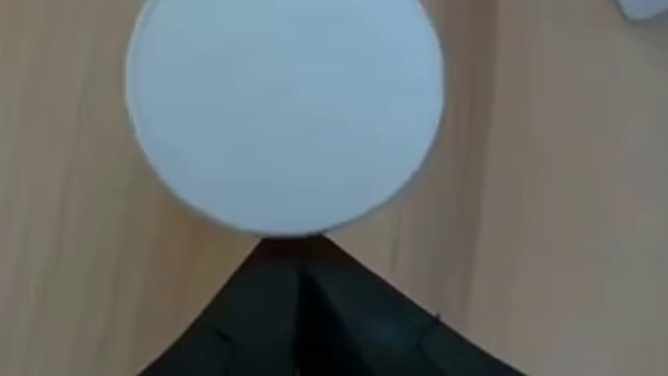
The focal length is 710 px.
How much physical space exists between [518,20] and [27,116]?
24.8 centimetres

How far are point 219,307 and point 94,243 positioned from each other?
8.4cm

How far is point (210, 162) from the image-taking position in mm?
89

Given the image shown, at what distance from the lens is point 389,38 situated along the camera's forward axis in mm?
94

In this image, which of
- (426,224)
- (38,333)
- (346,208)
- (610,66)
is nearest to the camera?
(346,208)

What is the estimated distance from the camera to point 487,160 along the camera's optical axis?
1.074 ft

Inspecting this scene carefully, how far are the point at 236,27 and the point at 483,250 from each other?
0.817 ft

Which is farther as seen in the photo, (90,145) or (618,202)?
(618,202)

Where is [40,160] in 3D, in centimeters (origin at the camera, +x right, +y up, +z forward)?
(-6.6, 0.6, 15.2)

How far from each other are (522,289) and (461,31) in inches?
4.66

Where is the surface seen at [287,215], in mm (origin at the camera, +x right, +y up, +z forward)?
(-6, -3, 90)

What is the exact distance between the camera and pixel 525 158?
0.331 meters

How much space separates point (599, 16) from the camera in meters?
0.345

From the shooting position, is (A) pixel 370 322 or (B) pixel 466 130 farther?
(B) pixel 466 130

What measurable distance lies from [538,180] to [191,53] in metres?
0.264

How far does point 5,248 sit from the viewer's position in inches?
5.86

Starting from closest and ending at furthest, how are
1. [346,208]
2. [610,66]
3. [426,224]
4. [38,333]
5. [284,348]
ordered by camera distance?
1. [284,348]
2. [346,208]
3. [38,333]
4. [426,224]
5. [610,66]

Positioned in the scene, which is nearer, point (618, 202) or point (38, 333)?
point (38, 333)

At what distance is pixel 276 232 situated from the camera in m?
0.090

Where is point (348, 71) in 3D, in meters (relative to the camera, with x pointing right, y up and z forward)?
(0.002, 0.015, 0.092)

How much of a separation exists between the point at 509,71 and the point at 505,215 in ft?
0.216

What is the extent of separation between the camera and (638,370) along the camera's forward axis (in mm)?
329

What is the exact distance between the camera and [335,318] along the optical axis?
0.081 m
